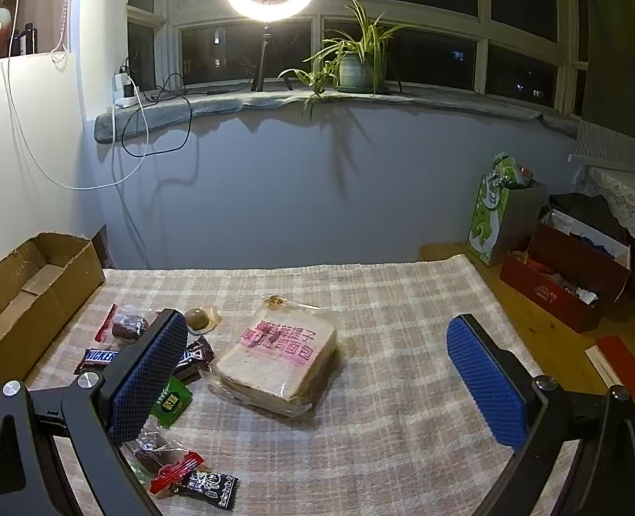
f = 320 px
Question: Locate a plant and estimate the distance from the camera (millimetres).
Answer: (356, 56), 631mm

Question: What depth does the camera see the surface at (84, 64) at?
Answer: Looks like 552mm.

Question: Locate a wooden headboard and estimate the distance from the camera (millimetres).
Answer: I don't see the wooden headboard anywhere in the frame.

Question: Locate the checked cloth and estimate the distance from the camera (millimetres).
Answer: (364, 438), 232mm

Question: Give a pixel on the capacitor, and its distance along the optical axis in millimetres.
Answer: I can't see the capacitor here.

